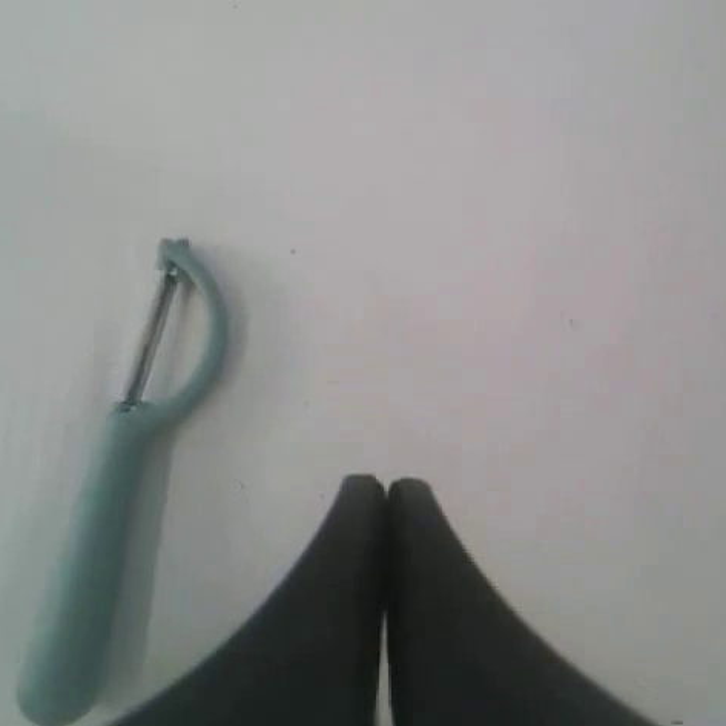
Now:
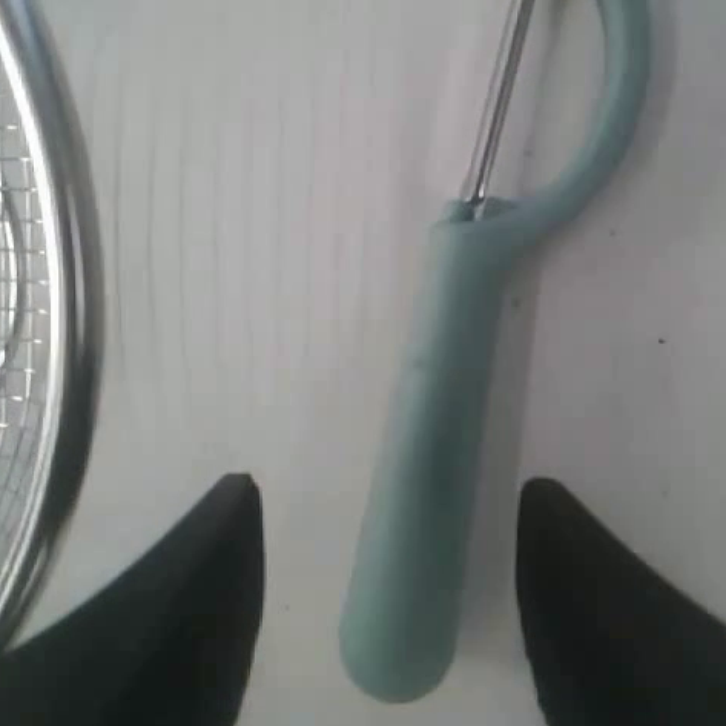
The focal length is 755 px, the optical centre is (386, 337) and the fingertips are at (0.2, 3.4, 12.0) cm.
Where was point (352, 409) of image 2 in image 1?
[44, 525]
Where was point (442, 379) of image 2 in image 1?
[103, 503]
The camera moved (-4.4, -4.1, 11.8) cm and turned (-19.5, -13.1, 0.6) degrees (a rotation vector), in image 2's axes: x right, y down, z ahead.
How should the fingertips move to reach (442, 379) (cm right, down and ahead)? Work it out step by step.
Same point in image 1: (103, 503)
Lens distortion: small
With the camera's turn undone = (103, 503) rotated by (19.5, 13.1, -0.6) degrees = (292, 242)
Shift in x = 292 - 442 = -150 px
Pixels from centre = 292 - 386 = -94 px
Depth = (focal length * move right - pixels from centre * move ahead) / shift = (755 * (-4.4) - (-94) * 11.8) / (-150) = (-3322 - (-1109.2)) / (-150) = -2212.8 / (-150) = 14.8 cm
Right of the camera = (x - centre x) * depth / focal length = (442 - 386) * 14.8 / 755 = 1.1 cm
Down from the camera = (y - centre y) * depth / focal length = (379 - 337) * 14.8 / 755 = 0.8 cm
Offset = (right, down, depth) - fingertips = (1.1, 0.8, 14.8) - (0.2, 3.4, 12.0) = (0.9, -2.6, 2.8) cm
Is that point where the fingertips would close? no
